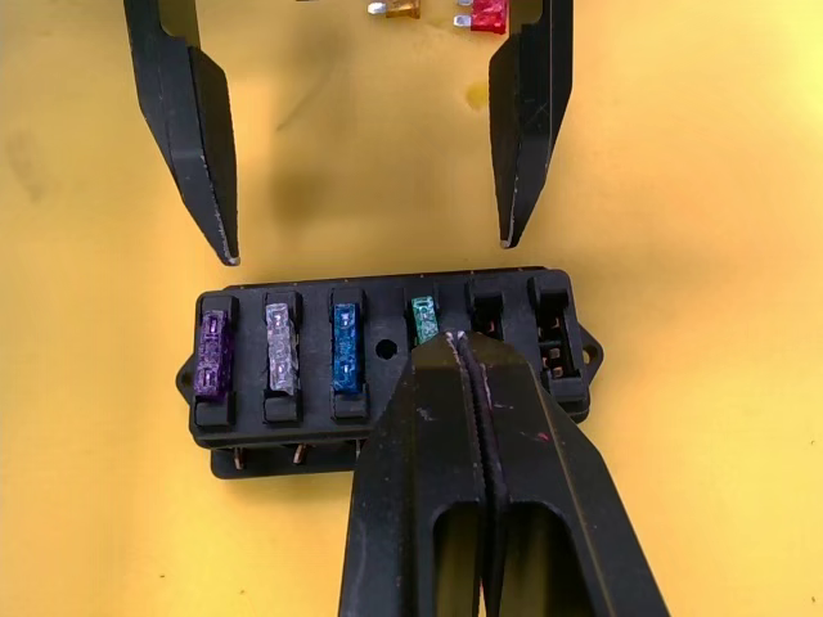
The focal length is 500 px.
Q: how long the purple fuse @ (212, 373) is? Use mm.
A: Around 20 millimeters long.
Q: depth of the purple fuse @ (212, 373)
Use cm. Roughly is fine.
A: Its depth is about 11 centimeters.
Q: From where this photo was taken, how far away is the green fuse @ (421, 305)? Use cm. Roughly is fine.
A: 12 centimeters, roughly.
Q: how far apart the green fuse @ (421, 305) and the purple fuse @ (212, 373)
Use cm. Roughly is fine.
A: roughly 5 centimeters
